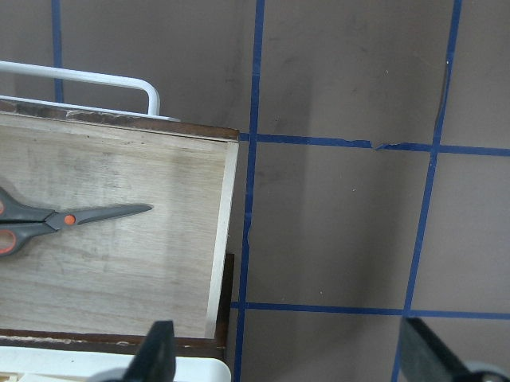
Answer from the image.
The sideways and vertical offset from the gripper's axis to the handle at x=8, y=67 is 22.8 cm to the left and 15.1 cm up.
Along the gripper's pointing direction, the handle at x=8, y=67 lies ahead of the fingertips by 17.3 cm.
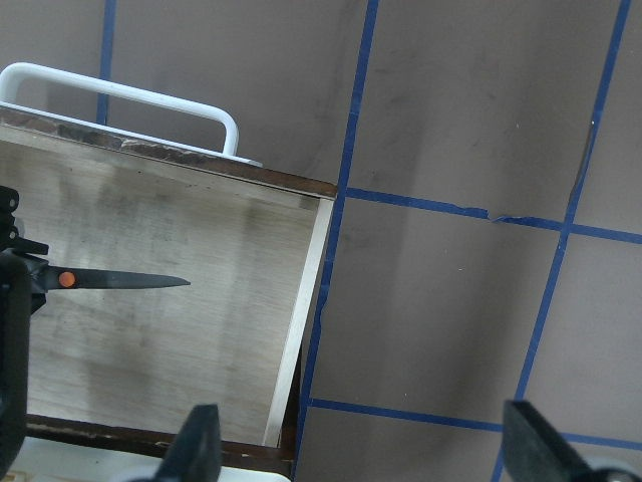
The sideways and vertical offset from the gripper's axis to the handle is 22.0 cm to the left and 15.8 cm up.
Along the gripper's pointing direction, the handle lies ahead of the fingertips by 16.8 cm.
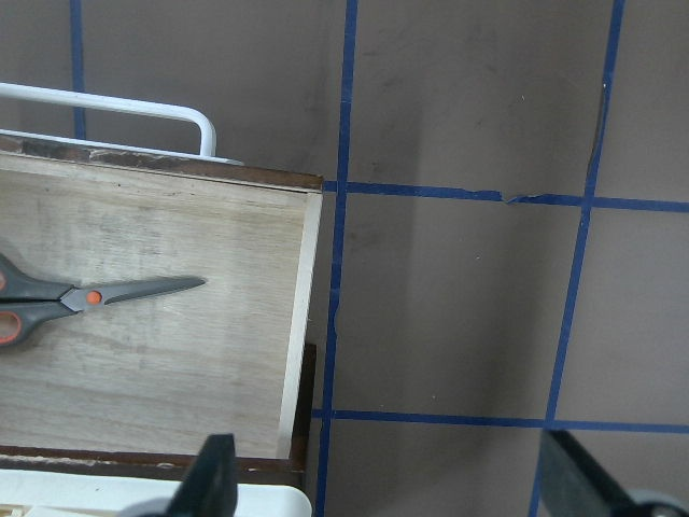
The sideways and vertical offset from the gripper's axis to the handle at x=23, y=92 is 22.1 cm to the left and 15.0 cm up.
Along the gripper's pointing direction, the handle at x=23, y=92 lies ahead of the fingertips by 17.3 cm.
